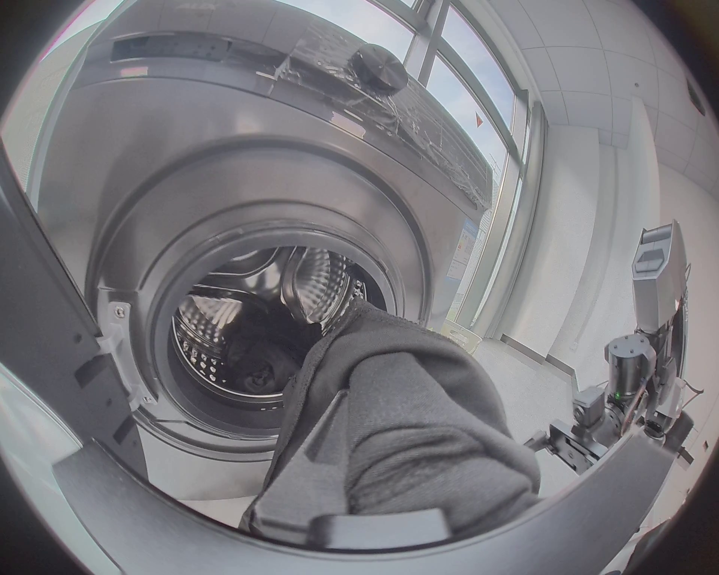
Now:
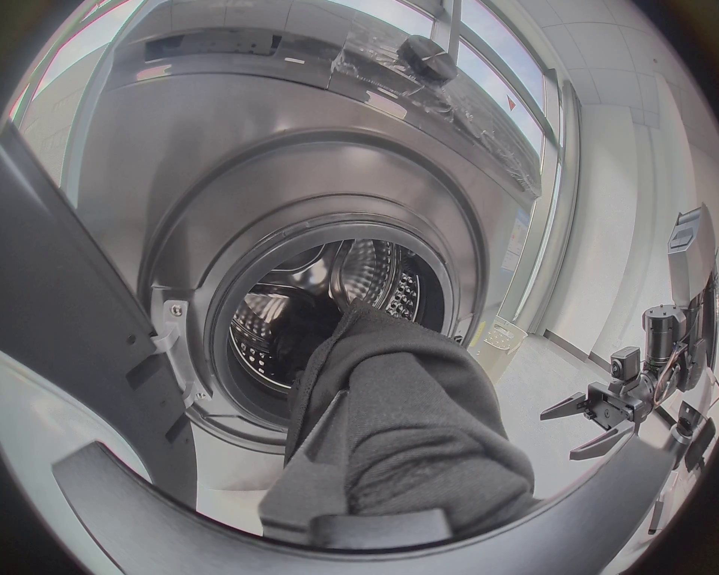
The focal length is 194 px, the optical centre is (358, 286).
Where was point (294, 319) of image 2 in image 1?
[246, 325]
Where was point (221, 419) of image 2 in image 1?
[168, 425]
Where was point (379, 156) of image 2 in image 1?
[320, 165]
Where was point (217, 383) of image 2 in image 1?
[161, 387]
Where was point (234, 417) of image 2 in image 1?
[181, 423]
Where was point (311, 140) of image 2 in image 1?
[252, 147]
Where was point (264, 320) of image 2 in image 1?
[217, 325]
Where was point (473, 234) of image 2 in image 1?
[416, 243]
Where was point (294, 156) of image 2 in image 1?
[234, 163]
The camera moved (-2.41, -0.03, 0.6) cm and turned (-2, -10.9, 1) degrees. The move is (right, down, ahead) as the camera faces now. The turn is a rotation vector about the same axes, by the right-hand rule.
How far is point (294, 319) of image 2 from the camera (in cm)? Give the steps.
In image 1: (246, 325)
Lens distortion: too large to triangulate
Depth by eye: about 47.7 cm
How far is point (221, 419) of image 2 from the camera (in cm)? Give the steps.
In image 1: (168, 425)
Lens distortion: too large to triangulate
Depth by eye: about 18.9 cm
